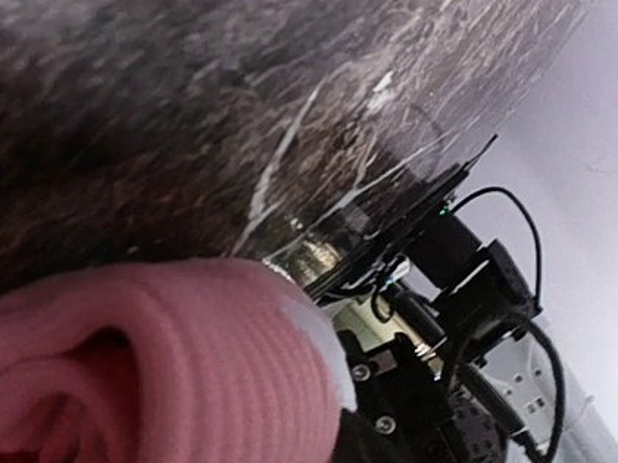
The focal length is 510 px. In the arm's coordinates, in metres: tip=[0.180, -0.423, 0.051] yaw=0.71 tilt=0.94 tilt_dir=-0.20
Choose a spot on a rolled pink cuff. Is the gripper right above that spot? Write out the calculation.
Rolled pink cuff: pixel (155, 390)
Spot straight below the gripper: (136, 290)
Offset right in the image: about -0.006 m (measured parallel to the ground, though from here the point appears right of the landing spot)
Offset up in the image: about 0.036 m (measured parallel to the ground, though from here the point appears below the landing spot)
Image right, in the arm's axes = (cos(yaw), sin(yaw)) = (cos(0.71), sin(0.71)) = (0.758, 0.652)
Image up, in the arm's axes = (-sin(yaw), cos(yaw)) = (-0.652, 0.758)
Move = offset right * image right + offset up * image up = -0.006 * (0.758, 0.652) + 0.036 * (-0.652, 0.758) = (-0.028, 0.023) m
Goal = tip + move = (0.180, -0.423) + (-0.028, 0.023) = (0.152, -0.400) m
Distance to move = sqrt((-0.028)^2 + 0.023^2) = 0.036 m
Lined up (within 0.02 m)? 0.036 >= 0.02, so no
